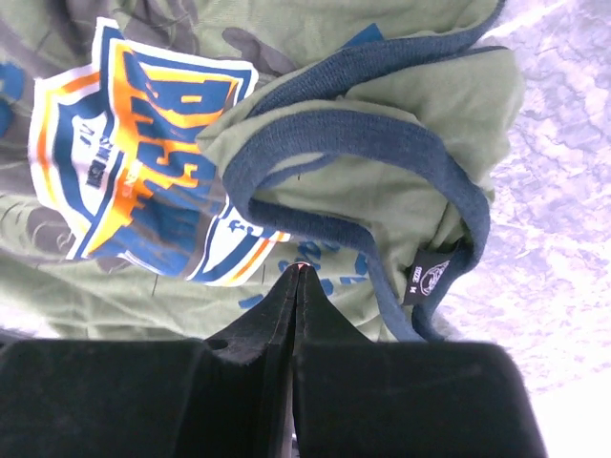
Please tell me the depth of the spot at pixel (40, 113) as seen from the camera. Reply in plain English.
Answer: I'd estimate 148 millimeters.
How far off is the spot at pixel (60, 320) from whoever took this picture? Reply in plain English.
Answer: Roughly 205 millimeters from the viewpoint.
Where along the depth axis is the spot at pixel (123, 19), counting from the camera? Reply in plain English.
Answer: It's about 121 millimeters away.
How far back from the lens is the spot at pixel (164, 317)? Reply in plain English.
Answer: Estimated at 223 millimeters.
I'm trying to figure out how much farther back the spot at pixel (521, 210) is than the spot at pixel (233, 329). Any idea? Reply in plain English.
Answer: Around 141 millimeters deeper.
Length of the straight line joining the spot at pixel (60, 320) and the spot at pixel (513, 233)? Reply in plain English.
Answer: 274 millimeters
